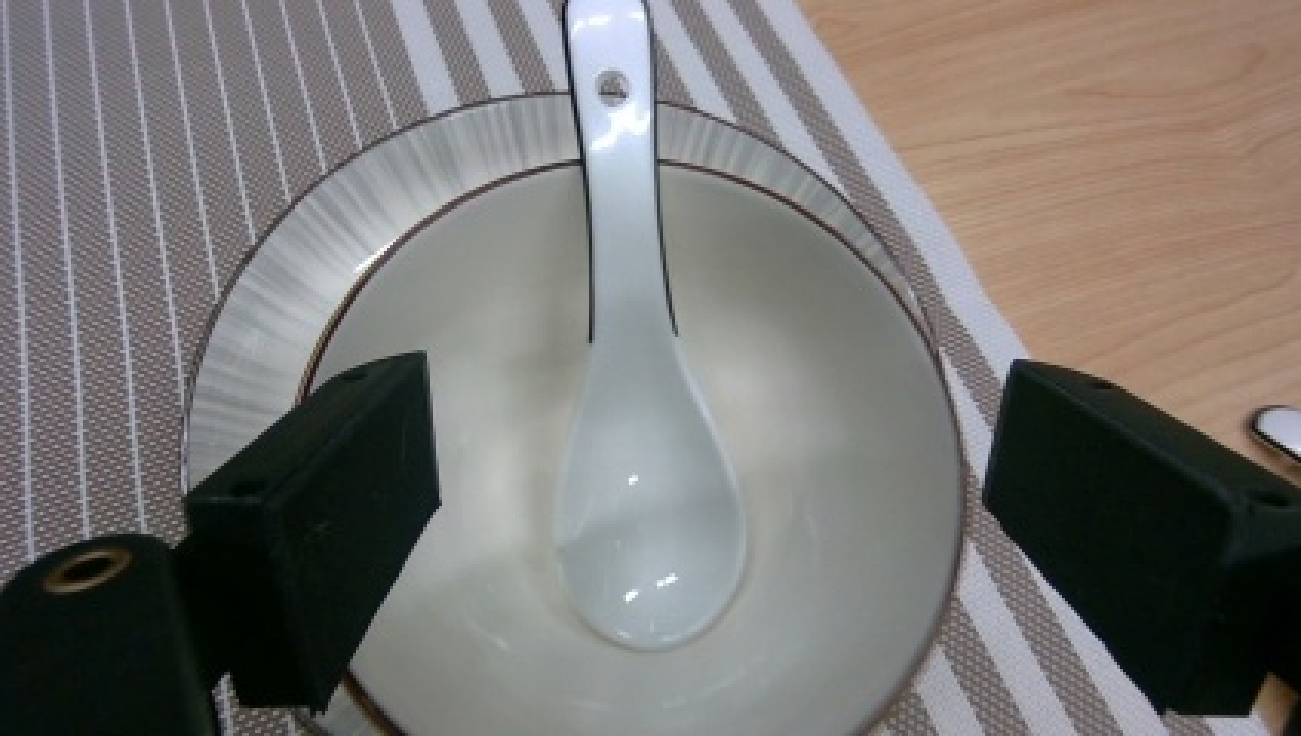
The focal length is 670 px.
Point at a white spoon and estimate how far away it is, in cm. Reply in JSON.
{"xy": [636, 446], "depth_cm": 14.8}
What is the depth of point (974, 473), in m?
0.192
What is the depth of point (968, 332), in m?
0.211
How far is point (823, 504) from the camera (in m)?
0.140
